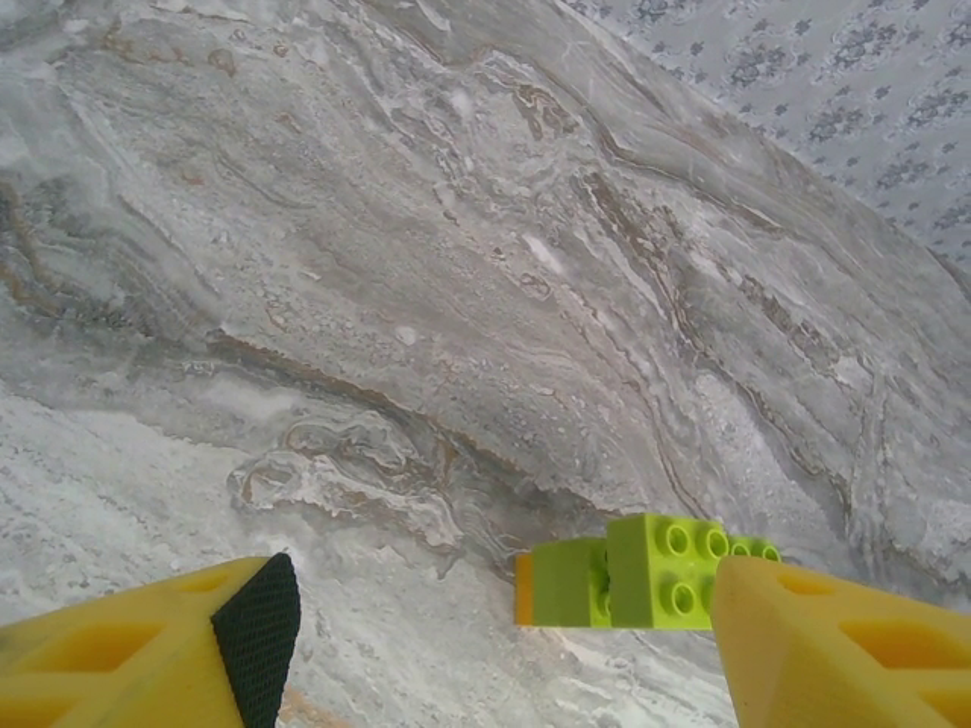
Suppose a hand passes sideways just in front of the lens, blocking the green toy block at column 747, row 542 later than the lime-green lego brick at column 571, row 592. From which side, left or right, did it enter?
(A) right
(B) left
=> (B)
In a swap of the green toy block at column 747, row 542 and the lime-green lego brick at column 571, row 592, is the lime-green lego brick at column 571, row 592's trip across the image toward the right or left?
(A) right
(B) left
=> (A)
